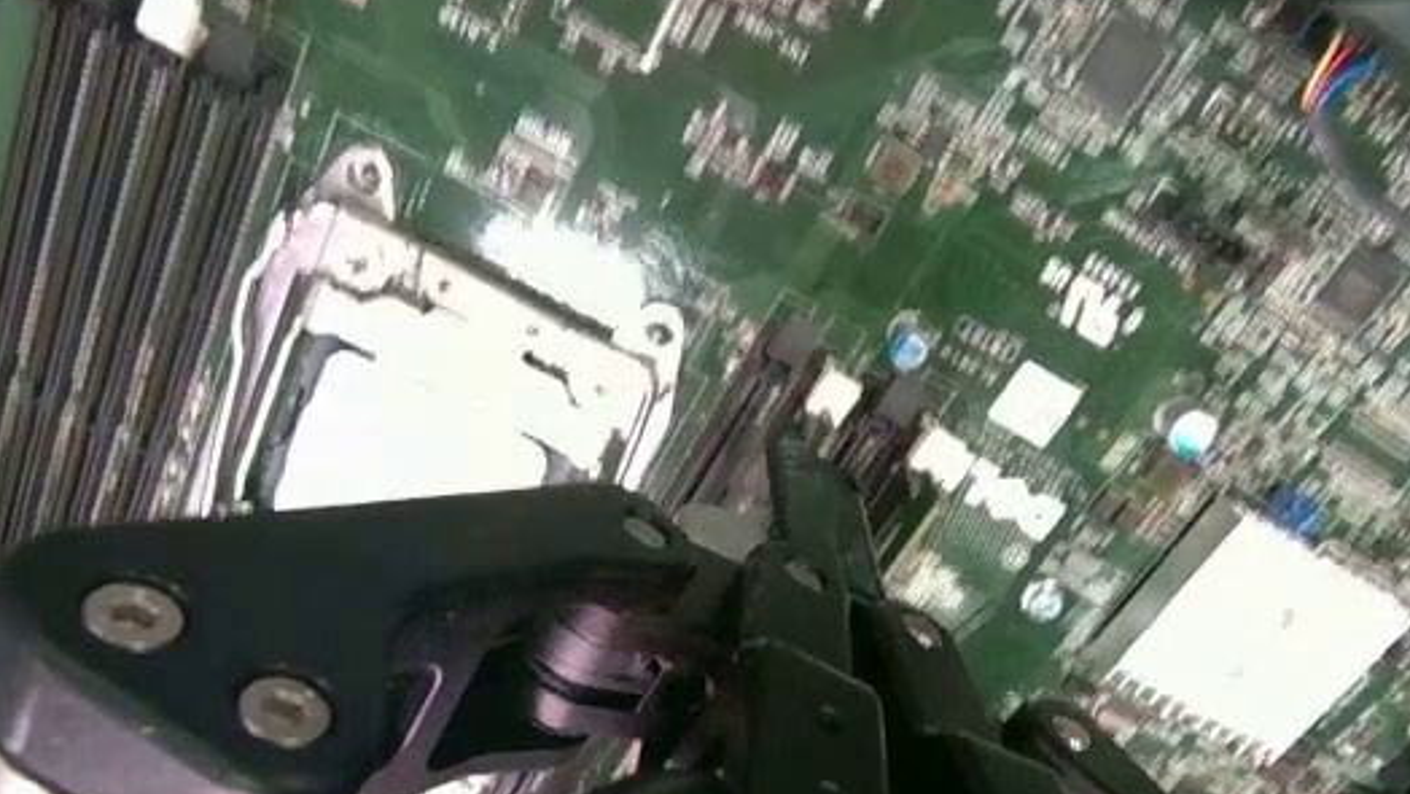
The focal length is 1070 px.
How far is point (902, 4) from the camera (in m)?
0.165
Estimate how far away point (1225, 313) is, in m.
0.187
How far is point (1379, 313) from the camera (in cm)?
18.6
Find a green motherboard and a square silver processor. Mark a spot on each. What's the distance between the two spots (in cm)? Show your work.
Green motherboard: pixel (1244, 485), depth: about 20.3 cm
Square silver processor: pixel (1249, 633), depth: about 20.6 cm
Gap across the image: about 2.9 cm
Depth gap = 20.6 - 20.3 = 0.3 cm
Total distance = sqrt(gap across the image^2 + depth gap^2) = sqrt(2.9^2 + 0.3^2) = 2.9 cm
